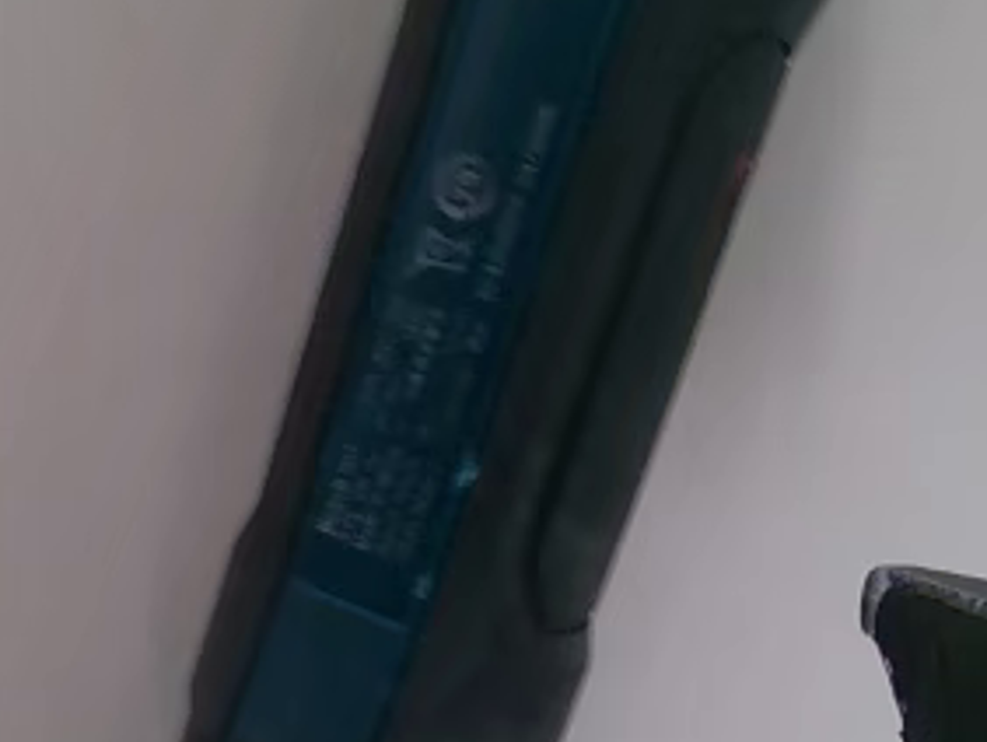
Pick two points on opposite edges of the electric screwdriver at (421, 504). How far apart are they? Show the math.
Real size ≈ 3.3 cm
Edge pixels: (275, 459), (610, 563)
Apparent size = sqrt((610 - 275)^2 + (563 - 459)^2) = 351 px
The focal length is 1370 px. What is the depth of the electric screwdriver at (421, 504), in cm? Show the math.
Depth = focal length * real size / apparent size = 1370 * 3.3 / 351 = 12.9 cm
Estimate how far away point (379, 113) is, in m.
0.126
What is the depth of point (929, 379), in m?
0.134
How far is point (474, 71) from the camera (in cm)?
11.8
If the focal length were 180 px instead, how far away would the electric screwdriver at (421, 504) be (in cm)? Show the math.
Depth = focal length * real size / apparent size = 180 * 3.3 / 351 = 1.7 cm
